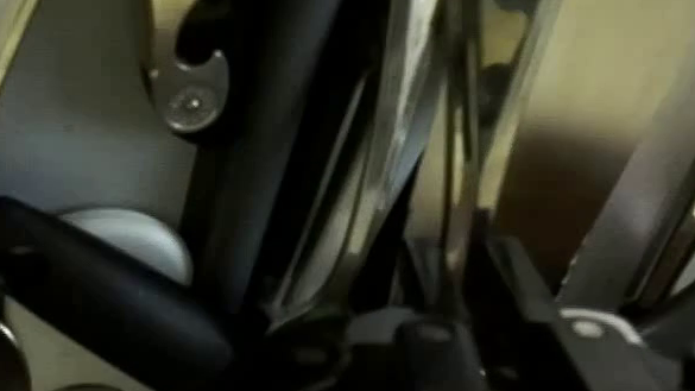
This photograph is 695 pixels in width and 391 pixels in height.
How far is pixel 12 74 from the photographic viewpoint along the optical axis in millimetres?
186

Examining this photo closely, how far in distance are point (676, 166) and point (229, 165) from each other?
0.117 m

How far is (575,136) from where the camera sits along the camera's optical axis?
21.0 cm

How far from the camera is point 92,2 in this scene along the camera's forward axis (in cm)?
18.0

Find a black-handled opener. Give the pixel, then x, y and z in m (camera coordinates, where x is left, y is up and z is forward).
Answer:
(102, 301), at (0.057, -0.025, 0.199)

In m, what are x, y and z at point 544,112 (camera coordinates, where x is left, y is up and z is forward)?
(-0.045, 0.019, 0.203)

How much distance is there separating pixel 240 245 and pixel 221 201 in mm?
15

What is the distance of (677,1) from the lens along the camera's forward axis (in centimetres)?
18.7

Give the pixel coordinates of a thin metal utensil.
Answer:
[466, 128]

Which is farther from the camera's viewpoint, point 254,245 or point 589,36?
point 254,245

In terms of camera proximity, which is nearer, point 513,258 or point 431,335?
point 431,335

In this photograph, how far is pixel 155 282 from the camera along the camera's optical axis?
0.205m

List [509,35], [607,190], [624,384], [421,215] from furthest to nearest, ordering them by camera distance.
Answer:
[607,190], [421,215], [509,35], [624,384]

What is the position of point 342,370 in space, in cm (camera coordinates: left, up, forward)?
(0.1, -2.4, 11.8)

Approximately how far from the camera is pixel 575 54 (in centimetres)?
19.2

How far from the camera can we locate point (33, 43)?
182mm

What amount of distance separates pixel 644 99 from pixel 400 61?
0.063 m

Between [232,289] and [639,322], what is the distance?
0.127 metres

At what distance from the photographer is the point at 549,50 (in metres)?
0.190

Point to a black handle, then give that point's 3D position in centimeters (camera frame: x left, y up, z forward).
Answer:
[291, 45], at (1.2, 3.2, 18.5)
